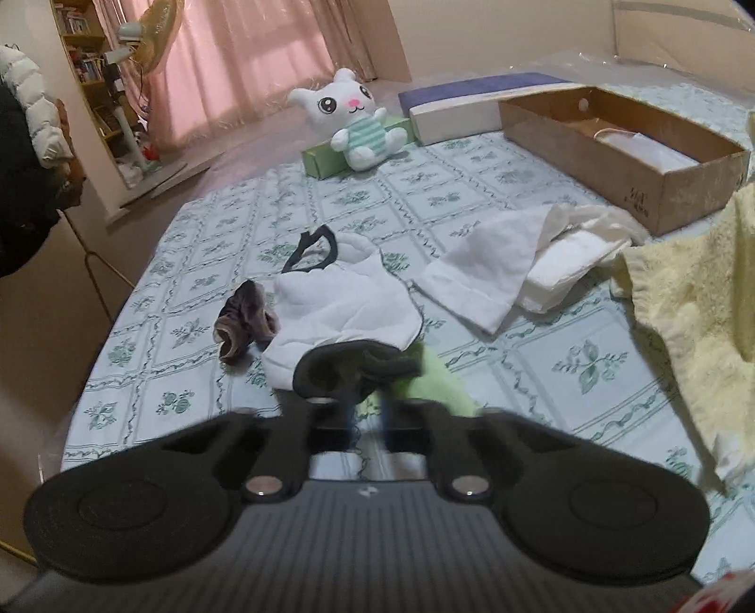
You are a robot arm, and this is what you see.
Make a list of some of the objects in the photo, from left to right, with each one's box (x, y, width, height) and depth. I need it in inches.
1. pink curtain: [97, 0, 237, 150], 62.0 in
2. white folded cloth: [261, 233, 161, 157], 9.0 in
3. white plush toy: [288, 68, 119, 103], 18.6 in
4. green box: [302, 116, 113, 64], 21.2 in
5. white folded cloth: [415, 205, 234, 129], 8.6 in

